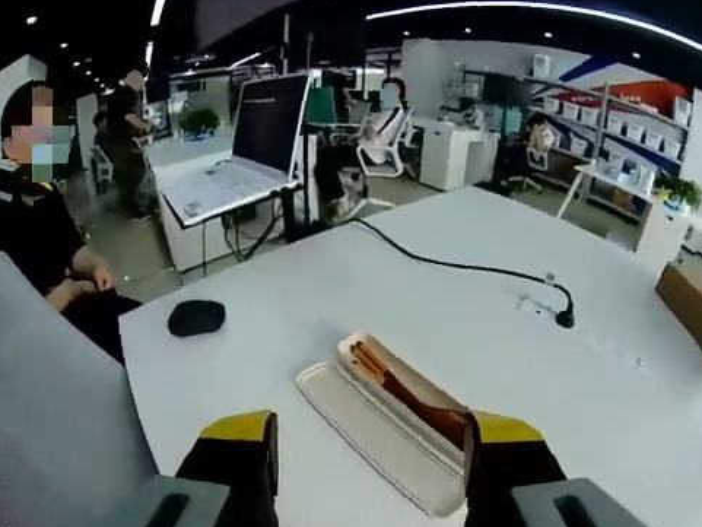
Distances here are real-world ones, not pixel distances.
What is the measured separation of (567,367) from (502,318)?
13.8 centimetres

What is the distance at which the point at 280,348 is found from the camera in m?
0.416

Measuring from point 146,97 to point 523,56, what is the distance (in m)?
6.494

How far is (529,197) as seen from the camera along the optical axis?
11.867 ft

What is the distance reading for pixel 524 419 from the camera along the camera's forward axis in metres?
0.297

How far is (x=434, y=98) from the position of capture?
5.511m

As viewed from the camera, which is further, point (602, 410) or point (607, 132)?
point (607, 132)

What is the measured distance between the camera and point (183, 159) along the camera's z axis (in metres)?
1.732

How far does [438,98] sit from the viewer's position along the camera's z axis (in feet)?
18.066

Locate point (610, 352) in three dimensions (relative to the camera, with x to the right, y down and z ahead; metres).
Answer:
(0.437, 0.144, 0.368)

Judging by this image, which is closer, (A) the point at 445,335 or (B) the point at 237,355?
(B) the point at 237,355

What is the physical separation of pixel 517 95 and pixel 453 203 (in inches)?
137.58

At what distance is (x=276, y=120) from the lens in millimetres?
662

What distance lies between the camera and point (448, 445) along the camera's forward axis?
26.4 cm

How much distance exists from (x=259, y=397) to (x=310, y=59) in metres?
2.084

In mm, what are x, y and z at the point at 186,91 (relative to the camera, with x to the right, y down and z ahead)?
(-2527, -2649, 3697)

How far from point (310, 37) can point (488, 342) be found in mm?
2116

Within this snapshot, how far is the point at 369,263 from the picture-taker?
61.3 cm

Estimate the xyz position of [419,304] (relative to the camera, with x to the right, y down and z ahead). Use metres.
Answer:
(0.113, 0.067, 0.499)

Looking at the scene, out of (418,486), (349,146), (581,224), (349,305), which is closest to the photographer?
(418,486)

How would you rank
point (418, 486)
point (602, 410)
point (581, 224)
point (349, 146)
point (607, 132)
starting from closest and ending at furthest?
point (418, 486) < point (602, 410) < point (349, 146) < point (581, 224) < point (607, 132)

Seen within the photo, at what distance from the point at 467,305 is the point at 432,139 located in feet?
10.972

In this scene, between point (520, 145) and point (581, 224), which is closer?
point (581, 224)
